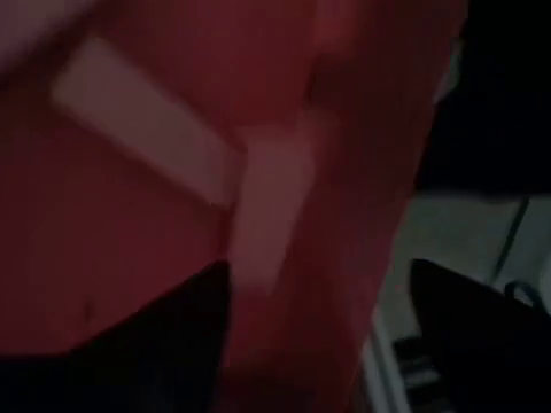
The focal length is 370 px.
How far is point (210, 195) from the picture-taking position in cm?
14.0

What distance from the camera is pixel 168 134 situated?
0.412 ft

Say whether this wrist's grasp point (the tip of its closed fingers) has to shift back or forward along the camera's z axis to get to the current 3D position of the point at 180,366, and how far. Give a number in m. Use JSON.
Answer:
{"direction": "back", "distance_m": 0.041}

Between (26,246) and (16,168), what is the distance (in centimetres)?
2.9

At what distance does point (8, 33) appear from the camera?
4.01 inches

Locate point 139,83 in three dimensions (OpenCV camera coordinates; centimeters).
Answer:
(-4.2, -3.8, 11.7)

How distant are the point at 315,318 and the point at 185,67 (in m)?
0.111

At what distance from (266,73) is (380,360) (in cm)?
12.5

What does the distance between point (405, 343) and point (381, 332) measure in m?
0.144

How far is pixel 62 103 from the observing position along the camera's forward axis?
114mm

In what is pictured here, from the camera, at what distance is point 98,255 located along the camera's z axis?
0.473 feet

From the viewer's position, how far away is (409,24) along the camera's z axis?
0.384 ft

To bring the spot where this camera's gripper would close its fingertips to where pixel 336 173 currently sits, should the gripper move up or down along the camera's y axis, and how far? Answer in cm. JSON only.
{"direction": "up", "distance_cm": 3.3}

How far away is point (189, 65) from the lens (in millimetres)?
128

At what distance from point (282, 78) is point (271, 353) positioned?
0.129 meters

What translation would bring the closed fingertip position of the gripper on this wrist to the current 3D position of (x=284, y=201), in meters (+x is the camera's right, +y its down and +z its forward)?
(-0.010, -0.022, 0.044)

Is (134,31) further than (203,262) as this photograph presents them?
No

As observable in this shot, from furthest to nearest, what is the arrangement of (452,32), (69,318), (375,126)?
(69,318), (375,126), (452,32)

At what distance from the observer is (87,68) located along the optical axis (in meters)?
0.111

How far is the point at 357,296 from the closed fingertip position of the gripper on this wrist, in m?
0.037

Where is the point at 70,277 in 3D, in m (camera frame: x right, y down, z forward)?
(-0.078, 0.027, 0.143)

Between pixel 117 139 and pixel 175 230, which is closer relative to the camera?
pixel 117 139

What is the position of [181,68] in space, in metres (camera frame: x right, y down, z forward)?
(-0.032, -0.047, 0.128)

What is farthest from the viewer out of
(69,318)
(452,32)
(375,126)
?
(69,318)

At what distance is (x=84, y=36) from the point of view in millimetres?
111

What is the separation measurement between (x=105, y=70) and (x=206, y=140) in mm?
37

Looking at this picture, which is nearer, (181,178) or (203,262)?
(181,178)
